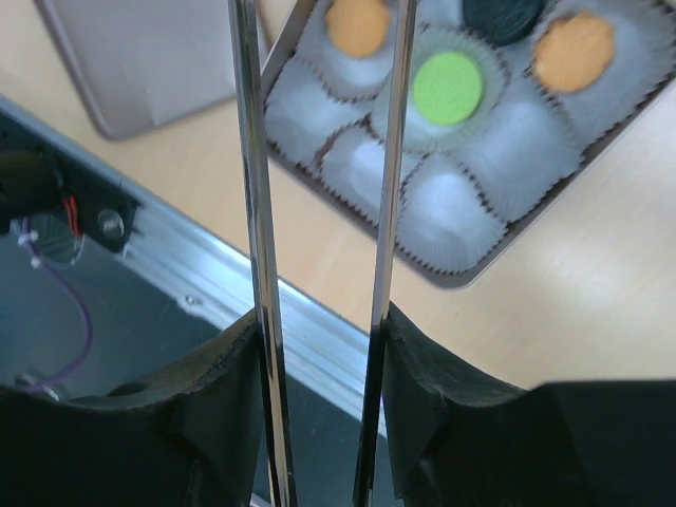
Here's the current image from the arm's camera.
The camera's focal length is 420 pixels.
<question>In pixel coordinates where y counts downward from the top row, which of the paper cup @ (447,231) or the orange cookie @ (576,50) has the larger y value? Return JSON.</question>
<answer>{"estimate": "the paper cup"}</answer>
<question>Which way, rightward or leftward in the camera's view, must the paper cup @ (447,231) be slid to knock into the orange cookie @ (576,50)? Return JSON.</question>
<answer>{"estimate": "rightward"}</answer>
<question>Would tapping the orange cookie @ (576,50) from the right move it closer to the middle of the image? Return JSON.</question>
<answer>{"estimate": "yes"}</answer>
<question>Turned upside down by a half turn, would the image show the black cookie @ (505,21) in its left half? Return JSON.</question>
<answer>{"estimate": "yes"}</answer>
<question>If rows were numbered upward starting from the bottom edge, which of the paper cup @ (447,231) or the orange cookie @ (576,50) would be in a lower-numbered row? Return JSON.</question>
<answer>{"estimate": "the paper cup"}</answer>
